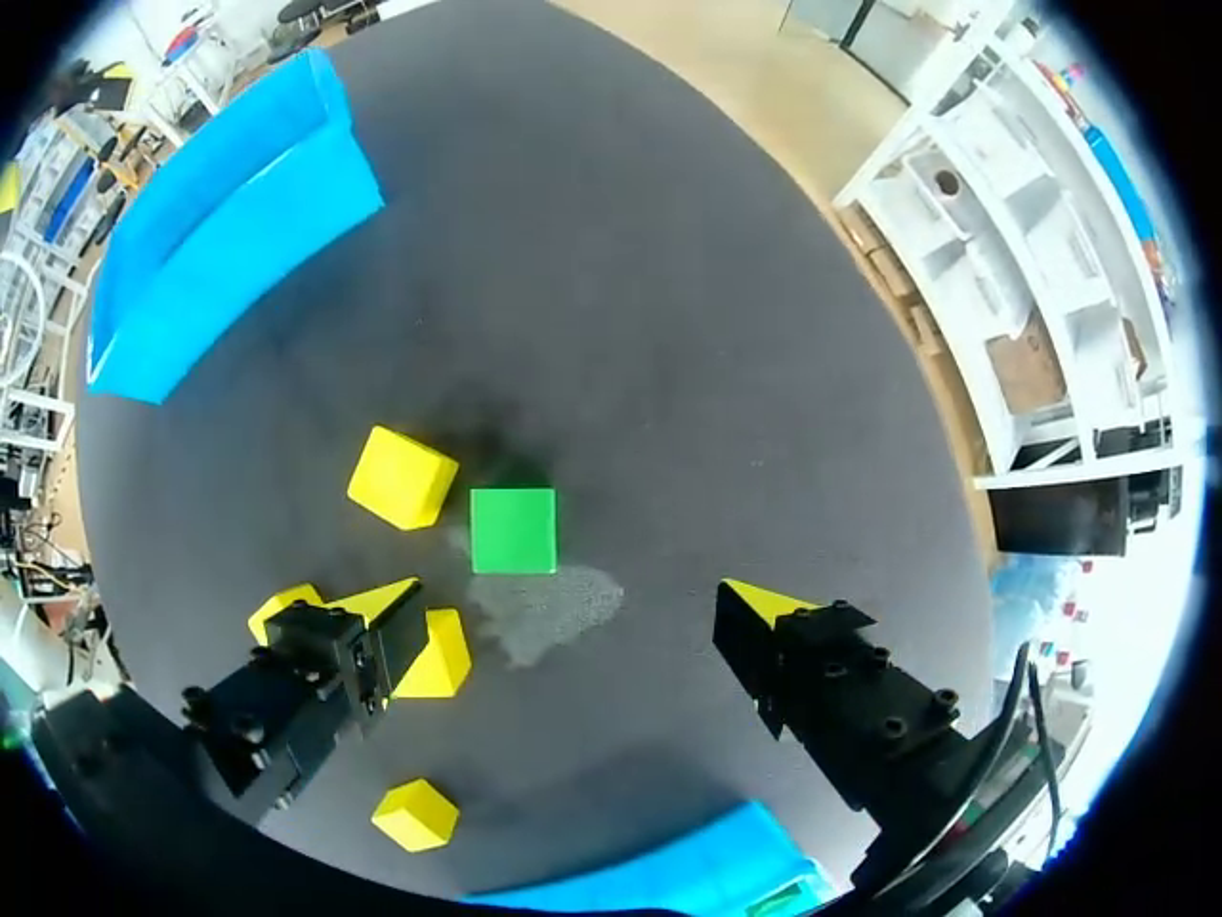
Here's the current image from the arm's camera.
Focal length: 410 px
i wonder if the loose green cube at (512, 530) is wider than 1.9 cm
yep
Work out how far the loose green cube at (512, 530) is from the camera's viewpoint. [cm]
13.3 cm
